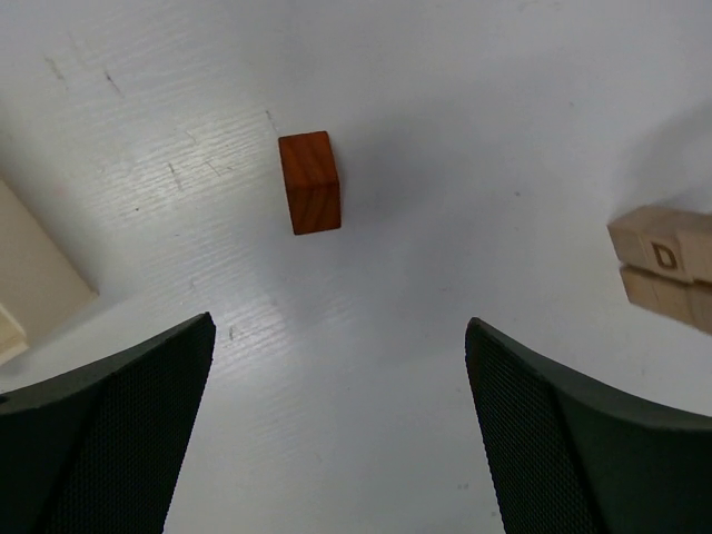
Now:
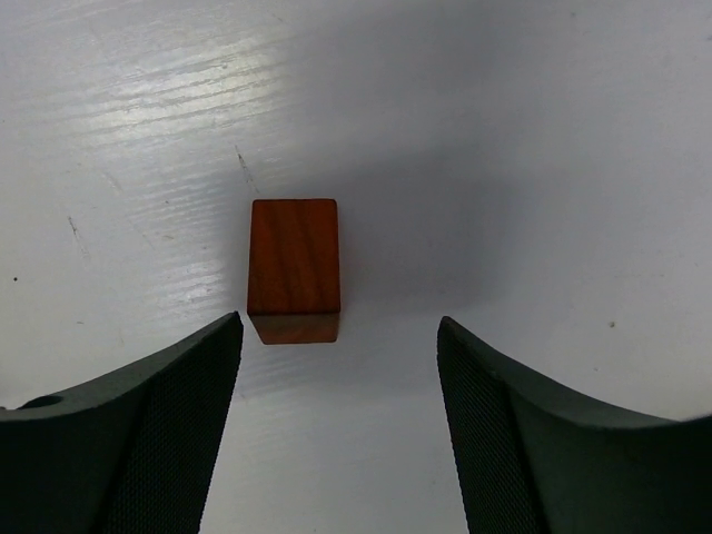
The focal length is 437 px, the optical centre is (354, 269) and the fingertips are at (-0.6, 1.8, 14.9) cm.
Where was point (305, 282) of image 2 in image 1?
[317, 172]
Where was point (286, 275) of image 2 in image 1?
[305, 171]
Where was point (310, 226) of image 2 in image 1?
[314, 145]
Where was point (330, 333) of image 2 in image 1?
[336, 215]
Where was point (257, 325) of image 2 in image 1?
[291, 207]
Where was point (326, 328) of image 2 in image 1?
[332, 208]
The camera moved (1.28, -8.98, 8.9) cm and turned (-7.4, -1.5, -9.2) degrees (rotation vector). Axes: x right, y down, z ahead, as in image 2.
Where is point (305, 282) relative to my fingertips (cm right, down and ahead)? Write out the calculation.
In image 1: (317, 172)
Lens distortion: small
With the camera's turn undone = (317, 172) rotated by (7.4, 1.5, 9.2) degrees = (348, 107)
Shift in y = 107 - 282 = -175 px
Pixels from centre = 107 - 269 = -162 px
Depth = (focal length × move down - pixels from centre × move ahead) / shift = (437 × (-8.98) - (-162) × 8.9) / (-175) = (-3924.26 - (-1441.8)) / (-175) = -2482.46 / (-175) = 14.2 cm
Right of the camera = (x - centre x) × depth / focal length = (305 - 354) × 14.2 / 437 = -1.6 cm
Down from the camera = (y - centre y) × depth / focal length = (282 - 269) × 14.2 / 437 = 0.4 cm
From the fingertips = (right, down, depth) - fingertips = (-1.6, 0.4, 14.2) - (-0.6, 1.8, 14.9) = (-1.0, -1.4, -0.7) cm
Is that point where the fingertips would close? maybe
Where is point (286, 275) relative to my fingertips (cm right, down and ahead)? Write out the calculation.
In image 1: (305, 171)
Lens distortion: small
With the camera's turn undone = (305, 171) rotated by (7.4, 1.5, 9.2) degrees = (336, 104)
Shift in y = 104 - 275 = -171 px
Pixels from centre = 104 - 269 = -165 px
Depth = (focal length × move down - pixels from centre × move ahead) / shift = (437 × (-8.98) - (-165) × 8.9) / (-171) = (-3924.26 - (-1468.5)) / (-171) = -2455.76 / (-171) = 14.4 cm
Right of the camera = (x - centre x) × depth / focal length = (286 - 354) × 14.4 / 437 = -2.2 cm
Down from the camera = (y - centre y) × depth / focal length = (275 - 269) × 14.4 / 437 = 0.2 cm
From the fingertips = (right, down, depth) - fingertips = (-2.2, 0.2, 14.4) - (-0.6, 1.8, 14.9) = (-1.6, -1.6, -0.5) cm
Is that point where the fingertips would close? maybe
